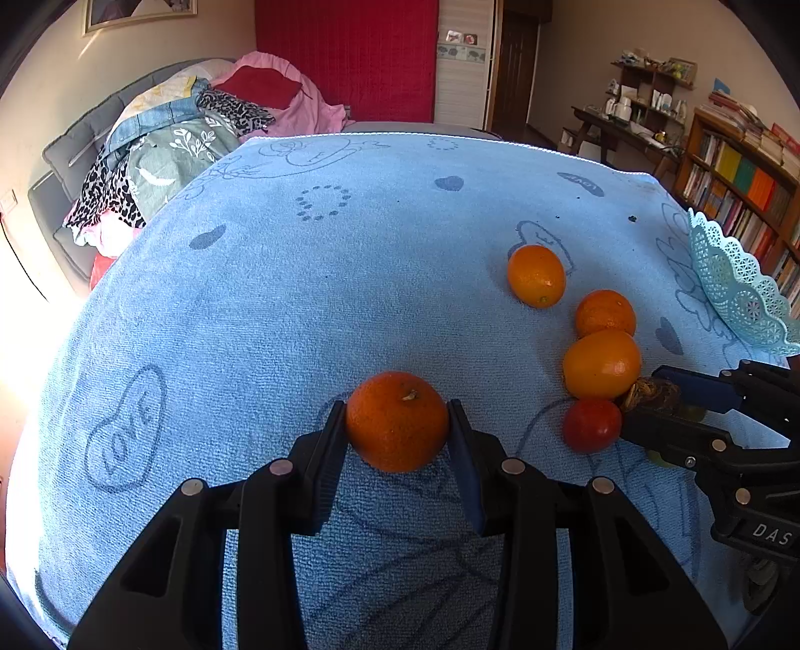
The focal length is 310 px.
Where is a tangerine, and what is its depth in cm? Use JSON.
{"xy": [395, 426], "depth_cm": 9.7}
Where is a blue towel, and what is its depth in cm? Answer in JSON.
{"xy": [299, 310], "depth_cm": 16.8}
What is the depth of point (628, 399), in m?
0.114
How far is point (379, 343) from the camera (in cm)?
15.7
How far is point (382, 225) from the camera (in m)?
0.227
